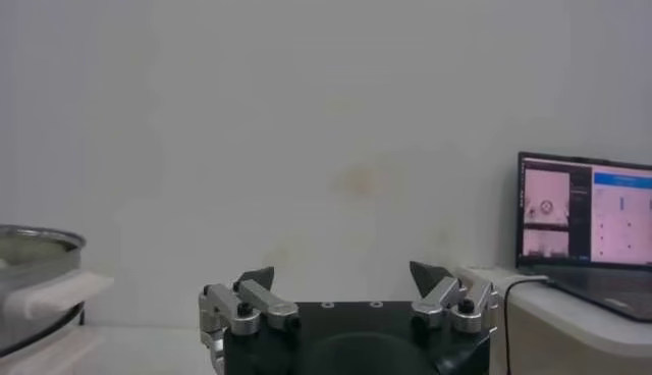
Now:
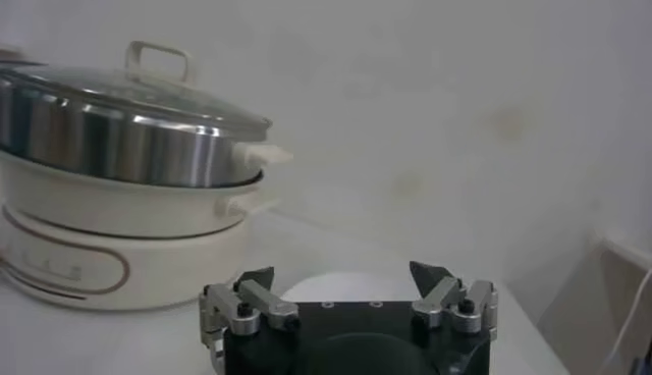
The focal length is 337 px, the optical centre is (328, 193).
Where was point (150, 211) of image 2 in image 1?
out of view
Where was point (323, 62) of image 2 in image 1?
[163, 152]
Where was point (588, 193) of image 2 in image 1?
[435, 229]
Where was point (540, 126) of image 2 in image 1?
[382, 180]
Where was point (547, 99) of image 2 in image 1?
[381, 155]
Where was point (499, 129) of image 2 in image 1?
[349, 189]
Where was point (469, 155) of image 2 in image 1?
[328, 217]
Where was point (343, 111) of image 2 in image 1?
[195, 198]
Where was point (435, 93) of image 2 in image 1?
[283, 165]
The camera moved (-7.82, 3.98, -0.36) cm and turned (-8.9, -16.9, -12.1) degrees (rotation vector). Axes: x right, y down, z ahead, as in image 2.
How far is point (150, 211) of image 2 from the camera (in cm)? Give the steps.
In image 1: out of view, so can't triangulate
Depth by eye ≈ 31.9 cm
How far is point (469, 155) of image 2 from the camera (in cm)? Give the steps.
In image 1: (328, 217)
Lens distortion: small
Corrected for the turn = (328, 217) rotated by (8.9, 16.9, 12.1) degrees = (430, 175)
Shift in x = 430 − 469 = -39 px
Pixels from centre = 430 − 328 = 102 px
Depth = (focal length × move right − pixels from centre × move ahead) / shift = (337 × (-7.82) − 102 × (-0.36)) / (-39) = (-2635.34 − (-36.72)) / (-39) = -2598.62 / (-39) = 66.6 cm
